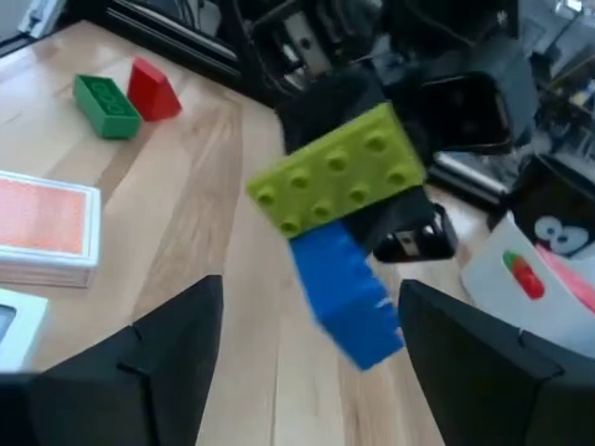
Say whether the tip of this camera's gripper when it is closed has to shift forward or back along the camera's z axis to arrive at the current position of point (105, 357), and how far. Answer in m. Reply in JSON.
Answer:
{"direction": "back", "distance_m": 0.049}

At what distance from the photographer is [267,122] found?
0.51 metres

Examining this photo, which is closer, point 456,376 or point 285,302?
point 456,376

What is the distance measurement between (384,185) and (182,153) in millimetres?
254

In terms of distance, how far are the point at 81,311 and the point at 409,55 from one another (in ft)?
0.78

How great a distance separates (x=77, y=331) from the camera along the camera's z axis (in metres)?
0.20

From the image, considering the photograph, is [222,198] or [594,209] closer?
[222,198]

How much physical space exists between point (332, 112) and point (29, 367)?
0.18m

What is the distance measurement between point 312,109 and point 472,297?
297 millimetres

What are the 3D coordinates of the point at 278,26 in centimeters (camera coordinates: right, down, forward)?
(-1.0, -10.3, 21.0)

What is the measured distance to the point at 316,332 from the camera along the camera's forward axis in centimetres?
27.7

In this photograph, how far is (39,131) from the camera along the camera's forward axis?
0.29 meters

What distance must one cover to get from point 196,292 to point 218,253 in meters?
0.20

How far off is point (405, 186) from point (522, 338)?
0.09 meters

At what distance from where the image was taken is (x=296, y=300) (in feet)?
0.95

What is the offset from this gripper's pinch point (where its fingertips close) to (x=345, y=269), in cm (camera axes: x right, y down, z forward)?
(1.3, -0.2, 3.8)

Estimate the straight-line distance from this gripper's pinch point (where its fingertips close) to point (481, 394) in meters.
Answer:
0.05

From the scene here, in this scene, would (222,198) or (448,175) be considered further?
(448,175)

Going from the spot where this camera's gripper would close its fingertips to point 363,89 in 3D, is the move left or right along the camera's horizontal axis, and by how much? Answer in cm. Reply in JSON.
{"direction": "right", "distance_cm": 2.7}

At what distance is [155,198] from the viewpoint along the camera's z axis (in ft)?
0.98

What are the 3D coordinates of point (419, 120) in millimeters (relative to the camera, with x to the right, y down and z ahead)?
(68, -57, 230)

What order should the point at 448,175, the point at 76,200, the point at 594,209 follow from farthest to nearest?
the point at 448,175, the point at 594,209, the point at 76,200

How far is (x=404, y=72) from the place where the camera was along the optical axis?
23.0cm

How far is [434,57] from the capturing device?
23.6 centimetres

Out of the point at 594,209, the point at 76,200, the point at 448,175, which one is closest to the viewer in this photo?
the point at 76,200

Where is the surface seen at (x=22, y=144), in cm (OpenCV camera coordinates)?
(-19.2, -5.5, 27.0)

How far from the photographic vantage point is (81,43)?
0.43m
